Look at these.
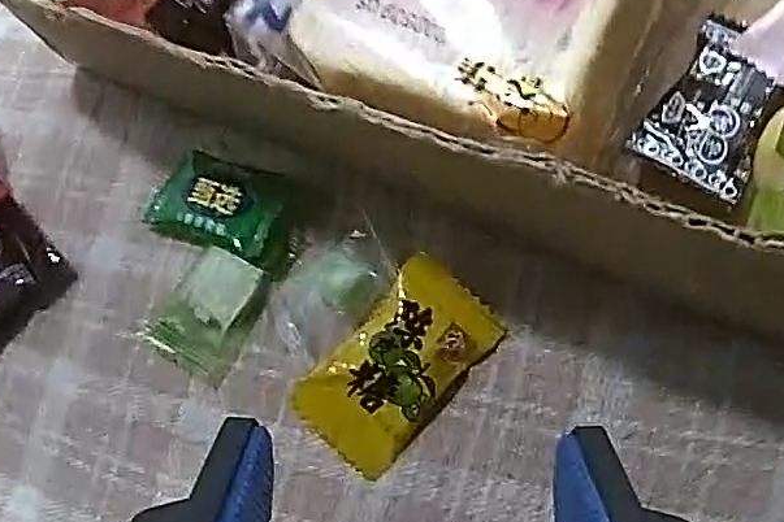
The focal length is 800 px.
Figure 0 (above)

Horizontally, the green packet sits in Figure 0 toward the left.
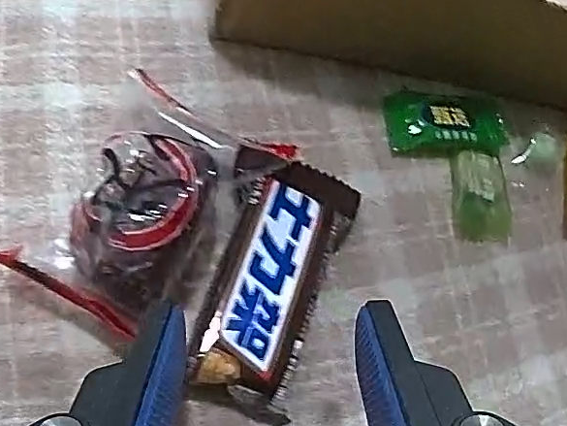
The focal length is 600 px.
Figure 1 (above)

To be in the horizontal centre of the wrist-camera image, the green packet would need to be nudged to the left.
